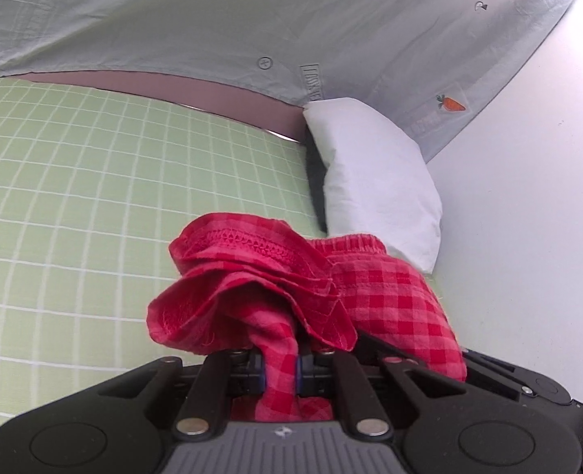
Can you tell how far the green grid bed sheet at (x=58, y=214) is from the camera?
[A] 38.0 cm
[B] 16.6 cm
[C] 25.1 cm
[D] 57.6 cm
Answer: C
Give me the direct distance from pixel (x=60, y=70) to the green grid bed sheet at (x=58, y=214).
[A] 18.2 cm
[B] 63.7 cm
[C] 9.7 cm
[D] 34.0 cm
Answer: D
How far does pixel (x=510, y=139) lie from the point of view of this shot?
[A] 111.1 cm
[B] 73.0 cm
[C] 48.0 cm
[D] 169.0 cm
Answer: C
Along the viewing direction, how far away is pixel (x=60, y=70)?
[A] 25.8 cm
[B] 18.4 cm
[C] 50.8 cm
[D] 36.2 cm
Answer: D
